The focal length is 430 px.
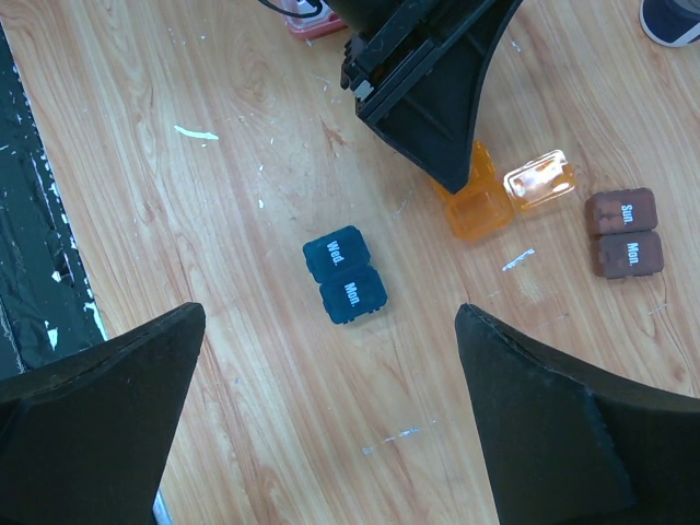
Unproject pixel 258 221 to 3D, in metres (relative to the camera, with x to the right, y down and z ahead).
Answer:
(-0.063, -0.027, 0.305)

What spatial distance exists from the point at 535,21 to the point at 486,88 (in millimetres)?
63

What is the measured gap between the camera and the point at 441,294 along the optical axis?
0.982ft

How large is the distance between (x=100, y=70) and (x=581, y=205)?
0.366 m

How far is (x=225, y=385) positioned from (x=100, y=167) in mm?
184

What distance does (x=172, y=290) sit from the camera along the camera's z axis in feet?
0.996

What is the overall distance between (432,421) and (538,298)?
11.4 centimetres

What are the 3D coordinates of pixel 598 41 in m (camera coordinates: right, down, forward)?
(0.184, -0.160, 0.307)

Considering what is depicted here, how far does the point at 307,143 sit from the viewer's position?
30.7 cm

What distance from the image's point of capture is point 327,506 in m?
0.293

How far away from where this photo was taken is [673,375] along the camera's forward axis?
0.293 m

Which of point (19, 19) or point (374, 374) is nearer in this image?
point (374, 374)

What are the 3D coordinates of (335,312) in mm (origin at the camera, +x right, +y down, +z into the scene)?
(-8, 34, 277)

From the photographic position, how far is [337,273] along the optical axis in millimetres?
278

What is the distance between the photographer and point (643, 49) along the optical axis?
1.003ft

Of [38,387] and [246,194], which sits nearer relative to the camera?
[38,387]

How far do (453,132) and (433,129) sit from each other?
0.012 m

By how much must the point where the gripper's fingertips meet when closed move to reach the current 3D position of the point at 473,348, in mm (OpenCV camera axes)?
(45, 8, -19)

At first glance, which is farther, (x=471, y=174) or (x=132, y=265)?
(x=132, y=265)

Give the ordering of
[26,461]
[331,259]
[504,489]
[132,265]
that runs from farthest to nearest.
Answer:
[132,265], [331,259], [504,489], [26,461]

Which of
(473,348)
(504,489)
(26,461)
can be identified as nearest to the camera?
(26,461)

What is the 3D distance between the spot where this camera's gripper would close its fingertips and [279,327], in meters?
0.159

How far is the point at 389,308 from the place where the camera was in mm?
300

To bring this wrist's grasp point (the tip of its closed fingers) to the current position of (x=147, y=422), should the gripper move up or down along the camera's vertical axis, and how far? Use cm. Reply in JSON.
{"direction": "down", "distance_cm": 2.2}

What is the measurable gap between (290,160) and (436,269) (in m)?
0.131

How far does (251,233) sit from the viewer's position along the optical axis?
0.305 metres

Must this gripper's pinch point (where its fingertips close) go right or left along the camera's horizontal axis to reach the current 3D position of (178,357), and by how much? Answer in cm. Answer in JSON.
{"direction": "left", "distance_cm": 4.5}
